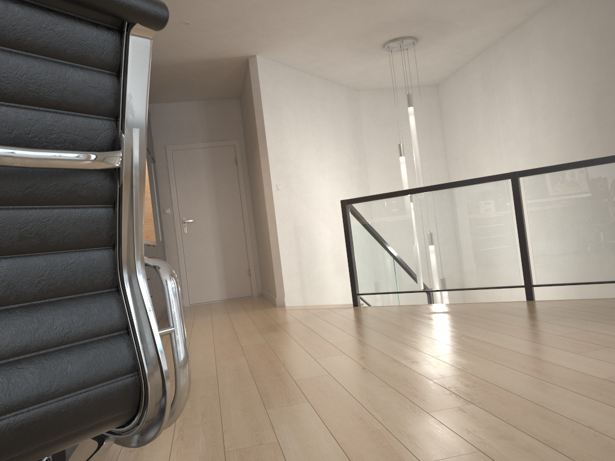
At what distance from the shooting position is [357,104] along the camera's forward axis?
24.6 feet

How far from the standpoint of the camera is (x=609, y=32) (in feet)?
15.0

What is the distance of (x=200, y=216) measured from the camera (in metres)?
7.07

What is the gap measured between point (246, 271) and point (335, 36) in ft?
10.6

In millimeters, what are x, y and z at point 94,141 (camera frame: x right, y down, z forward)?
(-271, -113, 679)

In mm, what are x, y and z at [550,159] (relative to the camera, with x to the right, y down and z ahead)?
(2514, -730, 5512)

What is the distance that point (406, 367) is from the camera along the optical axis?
2556mm

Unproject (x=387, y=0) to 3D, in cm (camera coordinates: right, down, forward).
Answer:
(71, -205, 474)

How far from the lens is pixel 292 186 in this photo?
19.6 ft

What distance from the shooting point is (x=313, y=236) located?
6206 mm

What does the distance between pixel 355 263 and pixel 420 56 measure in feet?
9.51

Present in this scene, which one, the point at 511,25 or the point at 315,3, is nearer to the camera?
the point at 315,3

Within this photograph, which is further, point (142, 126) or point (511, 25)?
point (511, 25)

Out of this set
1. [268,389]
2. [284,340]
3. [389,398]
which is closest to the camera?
[389,398]

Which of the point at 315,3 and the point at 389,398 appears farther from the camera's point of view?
the point at 315,3

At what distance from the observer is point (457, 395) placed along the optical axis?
6.74 feet

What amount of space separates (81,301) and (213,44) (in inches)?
197

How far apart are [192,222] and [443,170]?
3657mm

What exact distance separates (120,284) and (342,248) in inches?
238

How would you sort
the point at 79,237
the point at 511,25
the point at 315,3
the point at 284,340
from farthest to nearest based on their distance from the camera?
the point at 511,25
the point at 315,3
the point at 284,340
the point at 79,237

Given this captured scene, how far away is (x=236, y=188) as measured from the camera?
7180 mm

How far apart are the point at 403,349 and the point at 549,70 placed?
383 cm

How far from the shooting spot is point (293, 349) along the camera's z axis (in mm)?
3329
